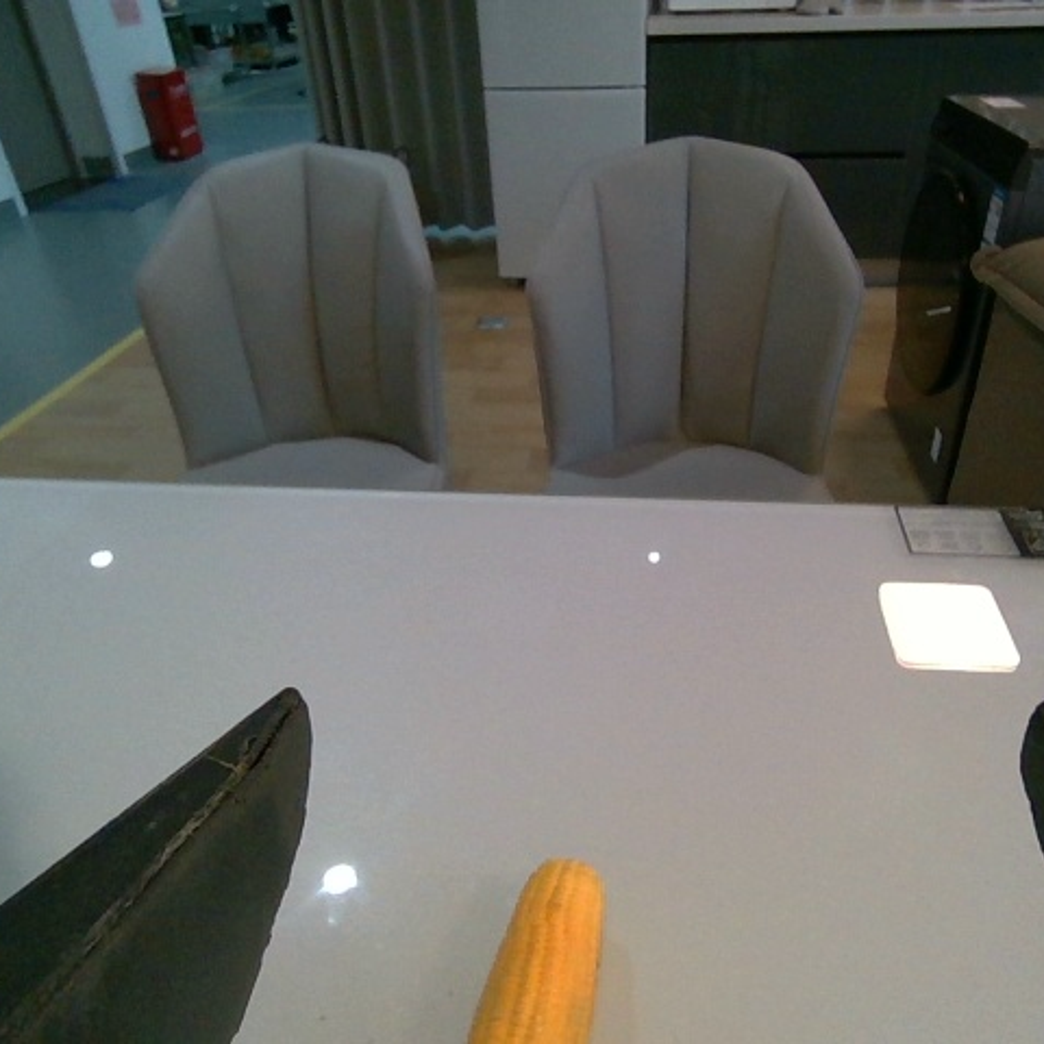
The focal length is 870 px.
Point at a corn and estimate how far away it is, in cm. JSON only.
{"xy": [542, 958], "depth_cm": 37.2}
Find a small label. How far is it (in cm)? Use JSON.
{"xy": [979, 533], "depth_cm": 75.7}
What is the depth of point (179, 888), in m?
0.07
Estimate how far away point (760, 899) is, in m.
0.46
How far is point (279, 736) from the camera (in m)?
0.09
